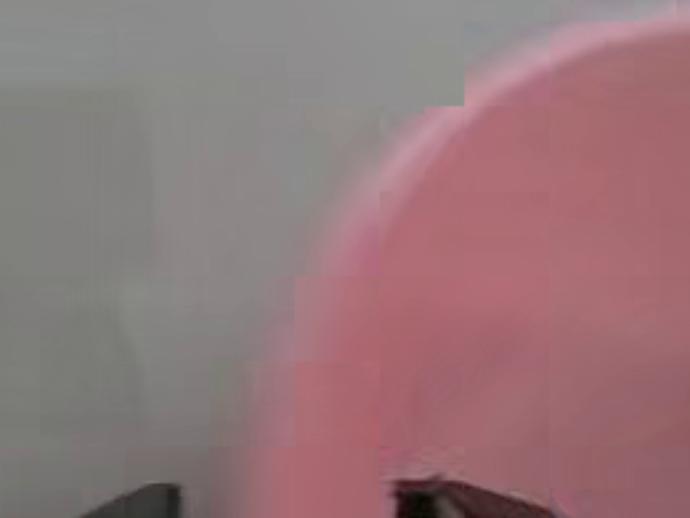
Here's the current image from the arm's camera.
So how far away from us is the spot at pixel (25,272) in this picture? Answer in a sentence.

In this image, the depth of the spot at pixel (25,272) is roughly 157 mm.

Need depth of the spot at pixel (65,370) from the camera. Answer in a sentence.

Along the camera's viewing axis, the spot at pixel (65,370) is 150 mm out.

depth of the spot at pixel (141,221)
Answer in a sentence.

The distance from the camera to the spot at pixel (141,221) is 165 mm.

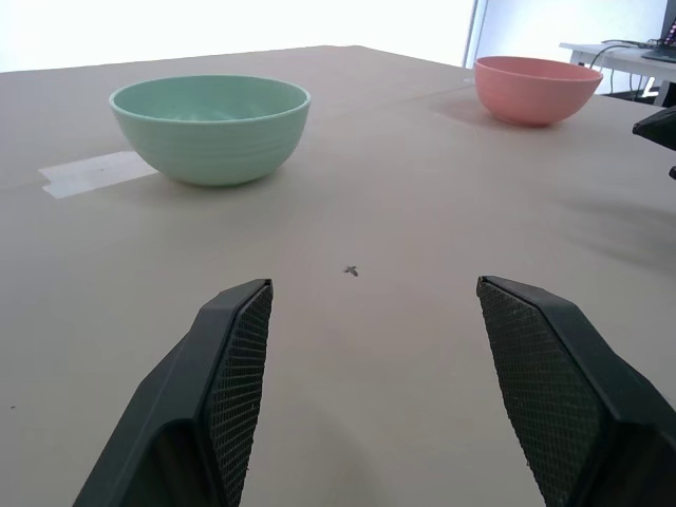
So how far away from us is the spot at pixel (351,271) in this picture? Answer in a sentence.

In this image, the depth of the spot at pixel (351,271) is roughly 220 mm.

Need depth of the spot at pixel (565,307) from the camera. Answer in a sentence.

Along the camera's viewing axis, the spot at pixel (565,307) is 76 mm out.

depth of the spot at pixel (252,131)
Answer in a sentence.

The distance from the camera to the spot at pixel (252,131) is 250 mm.

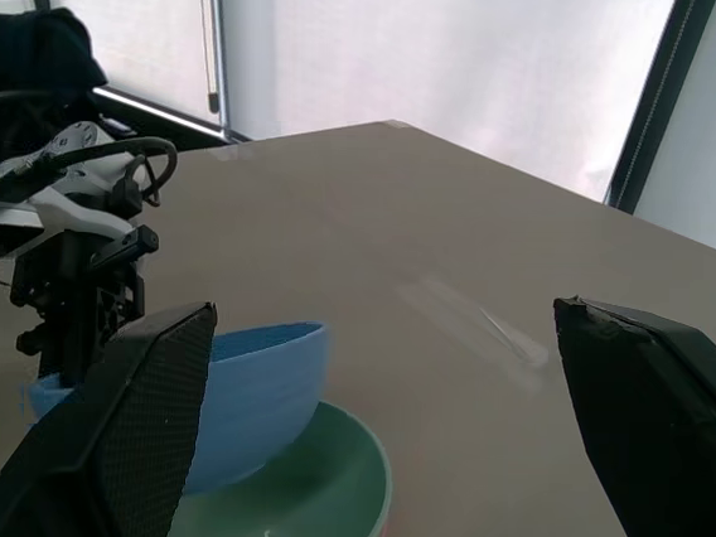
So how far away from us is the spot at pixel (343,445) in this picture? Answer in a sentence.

In this image, the depth of the spot at pixel (343,445) is roughly 274 mm.

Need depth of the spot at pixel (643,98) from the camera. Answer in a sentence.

Along the camera's viewing axis, the spot at pixel (643,98) is 785 mm out.

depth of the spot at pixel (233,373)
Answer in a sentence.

The distance from the camera to the spot at pixel (233,373) is 200 mm.

